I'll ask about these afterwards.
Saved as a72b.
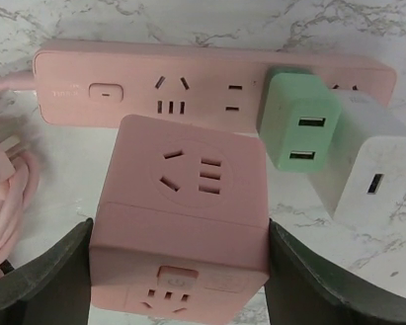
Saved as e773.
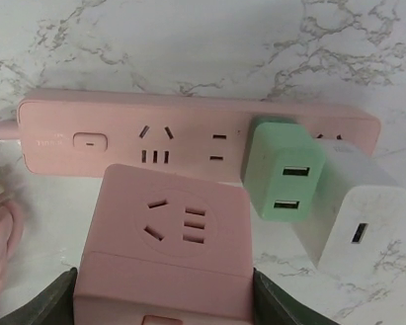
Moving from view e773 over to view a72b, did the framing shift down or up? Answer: down
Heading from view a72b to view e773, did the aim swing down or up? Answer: up
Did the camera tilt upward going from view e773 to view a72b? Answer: no
